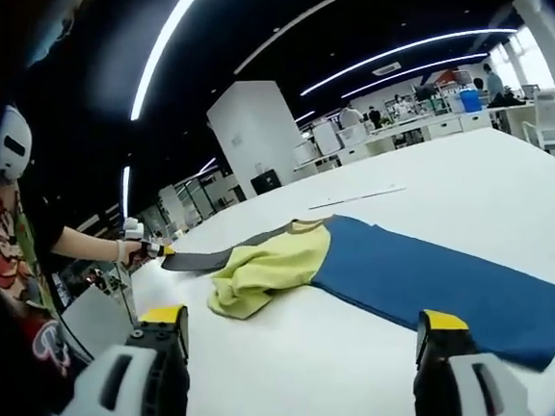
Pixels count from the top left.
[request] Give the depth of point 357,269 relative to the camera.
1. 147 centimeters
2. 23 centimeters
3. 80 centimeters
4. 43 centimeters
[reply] 2. 23 centimeters
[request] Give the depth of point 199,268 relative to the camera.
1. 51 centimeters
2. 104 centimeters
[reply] 1. 51 centimeters
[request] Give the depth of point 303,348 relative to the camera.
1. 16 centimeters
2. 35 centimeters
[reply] 1. 16 centimeters
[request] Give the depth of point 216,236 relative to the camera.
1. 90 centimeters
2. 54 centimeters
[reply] 1. 90 centimeters
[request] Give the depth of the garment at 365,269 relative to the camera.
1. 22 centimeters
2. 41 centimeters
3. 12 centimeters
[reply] 1. 22 centimeters
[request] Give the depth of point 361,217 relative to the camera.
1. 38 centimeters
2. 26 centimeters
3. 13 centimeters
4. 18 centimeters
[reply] 1. 38 centimeters
